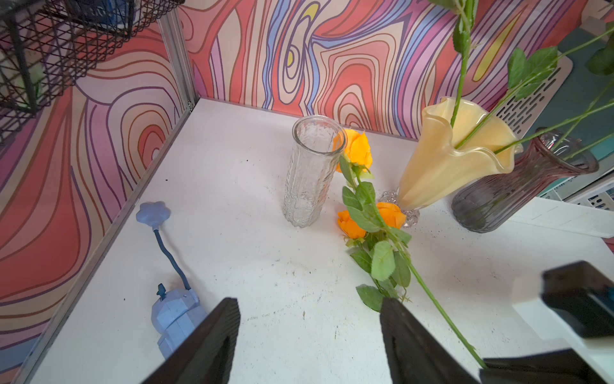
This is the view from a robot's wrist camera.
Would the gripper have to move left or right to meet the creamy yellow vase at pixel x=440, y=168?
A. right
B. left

A. right

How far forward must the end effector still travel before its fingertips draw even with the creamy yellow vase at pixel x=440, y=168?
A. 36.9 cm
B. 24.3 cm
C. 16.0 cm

B. 24.3 cm

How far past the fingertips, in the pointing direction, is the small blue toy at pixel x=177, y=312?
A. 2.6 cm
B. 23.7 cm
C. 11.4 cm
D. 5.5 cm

C. 11.4 cm

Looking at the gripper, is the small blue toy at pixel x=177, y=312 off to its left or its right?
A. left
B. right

A. left

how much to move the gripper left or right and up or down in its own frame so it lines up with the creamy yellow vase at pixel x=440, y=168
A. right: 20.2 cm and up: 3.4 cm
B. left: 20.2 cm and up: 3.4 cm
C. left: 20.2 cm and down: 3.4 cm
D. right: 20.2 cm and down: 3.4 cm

D. right: 20.2 cm and down: 3.4 cm

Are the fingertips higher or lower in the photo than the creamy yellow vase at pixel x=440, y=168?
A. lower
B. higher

A. lower

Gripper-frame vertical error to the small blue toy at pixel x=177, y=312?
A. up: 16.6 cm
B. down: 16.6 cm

B. down: 16.6 cm

